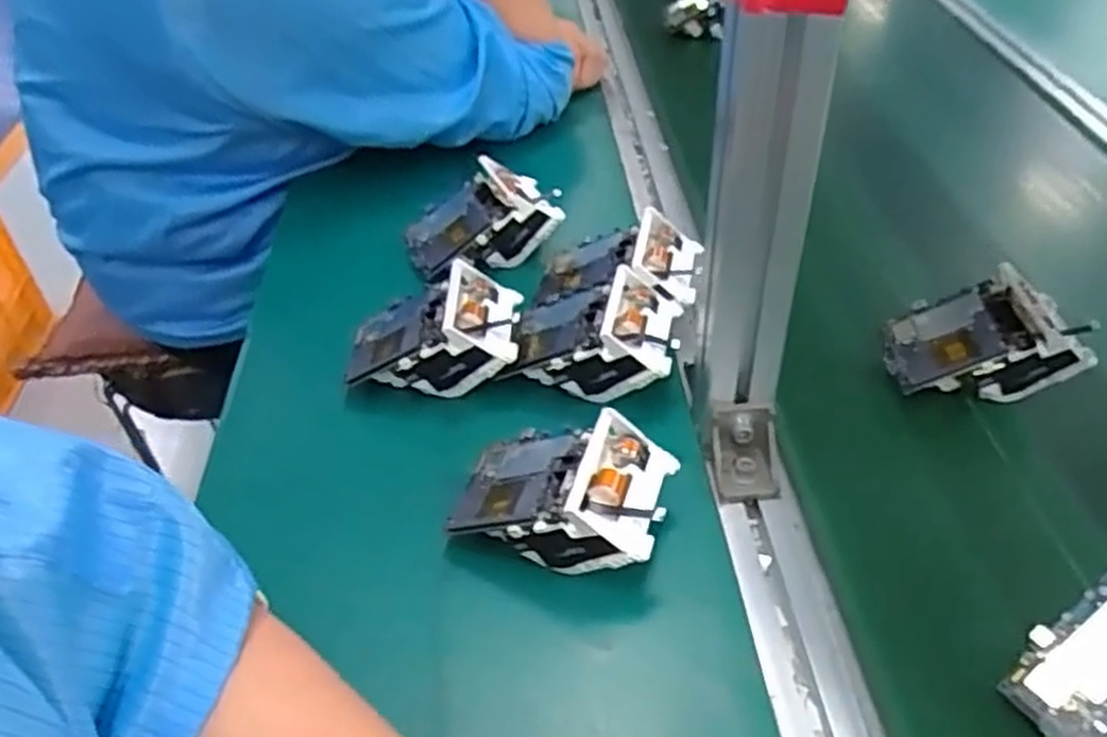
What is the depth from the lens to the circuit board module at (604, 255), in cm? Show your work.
Edge pixels: (547, 266), (700, 269)
Actual size parallel to the image plane ≈ 10.9 cm
Size in pixels = sqrt((700 - 547)^2 + (269 - 266)^2) = 153 px
Focal length ≈ 830 px
Depth = focal length * actual size / size in pixels = 830 * 10.9 / 153 = 59.1 cm
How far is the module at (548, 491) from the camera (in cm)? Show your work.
Edge pixels: (451, 512), (666, 512)
Actual size parallel to the image plane ≈ 11.7 cm
Size in pixels = 666 - 451 = 215 px
Depth = focal length * actual size / size in pixels = 830 * 11.7 / 215 = 45.2 cm
